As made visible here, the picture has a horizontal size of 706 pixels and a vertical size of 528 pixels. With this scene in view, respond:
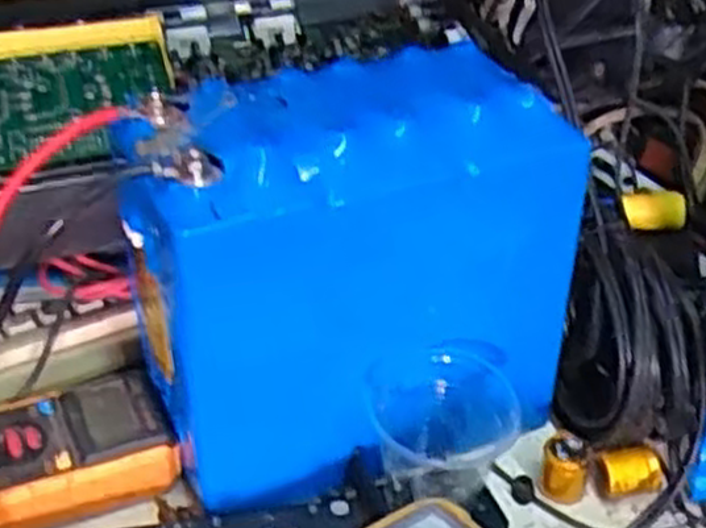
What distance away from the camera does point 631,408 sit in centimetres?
46.9

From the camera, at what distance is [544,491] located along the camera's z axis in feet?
1.566

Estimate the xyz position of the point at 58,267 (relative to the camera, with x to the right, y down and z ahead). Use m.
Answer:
(-0.150, 0.002, 0.517)

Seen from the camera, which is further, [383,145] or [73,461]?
[73,461]

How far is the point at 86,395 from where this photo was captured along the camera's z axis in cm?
48.9

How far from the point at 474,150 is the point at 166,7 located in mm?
333

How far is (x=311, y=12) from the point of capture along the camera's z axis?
68.3 centimetres

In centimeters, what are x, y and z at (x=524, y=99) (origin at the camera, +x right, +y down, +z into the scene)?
(7.3, -7.0, 43.1)

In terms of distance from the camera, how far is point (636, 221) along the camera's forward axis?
1.791 ft

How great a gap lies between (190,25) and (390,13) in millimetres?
127

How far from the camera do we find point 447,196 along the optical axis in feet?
1.338

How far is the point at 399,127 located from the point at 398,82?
41mm

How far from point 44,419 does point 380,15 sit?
13.25 inches

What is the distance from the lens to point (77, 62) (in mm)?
564

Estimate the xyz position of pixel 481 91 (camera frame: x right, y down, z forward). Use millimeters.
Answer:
(55, -73, 433)

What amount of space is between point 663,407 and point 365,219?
0.181 meters

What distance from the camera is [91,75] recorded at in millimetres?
556

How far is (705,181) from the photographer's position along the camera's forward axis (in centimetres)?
57.3

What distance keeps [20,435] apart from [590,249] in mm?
277
